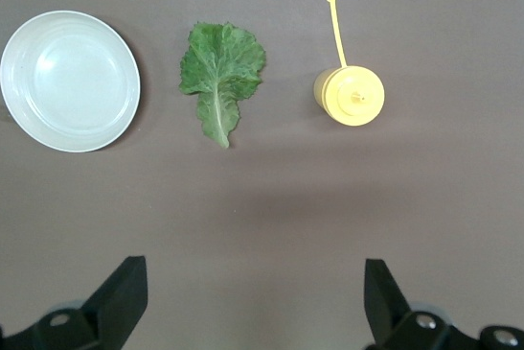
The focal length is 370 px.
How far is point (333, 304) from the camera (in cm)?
60.0
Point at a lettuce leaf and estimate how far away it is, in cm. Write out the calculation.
Location: (222, 61)
Edge pixels: (197, 113), (240, 28)
Span in pixels = sqrt((240 - 197)**2 + (113 - 28)**2) = 95 px
Actual span ~ 13.7 cm
Distance from the camera = focal length * actual span / span in pixels = 370 * 13.7 / 95 = 53.4 cm
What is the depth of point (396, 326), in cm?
10.9
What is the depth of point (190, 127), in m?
0.555
